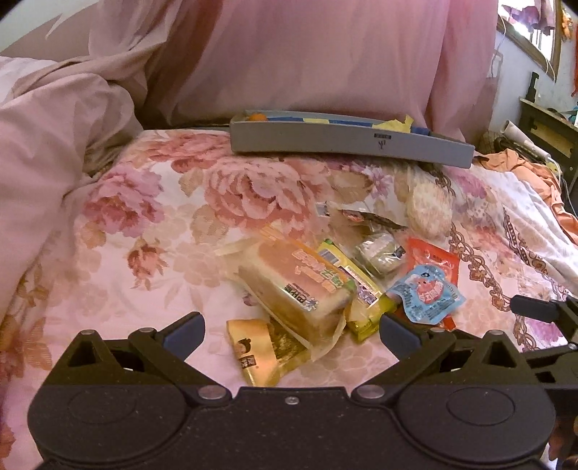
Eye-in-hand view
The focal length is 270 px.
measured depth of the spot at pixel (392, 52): 43 cm
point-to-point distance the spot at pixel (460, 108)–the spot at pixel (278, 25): 55 cm
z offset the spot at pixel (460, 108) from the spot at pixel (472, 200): 23 cm
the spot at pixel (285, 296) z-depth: 19 cm
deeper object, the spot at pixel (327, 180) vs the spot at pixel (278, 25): the spot at pixel (278, 25)
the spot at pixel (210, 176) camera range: 28 cm
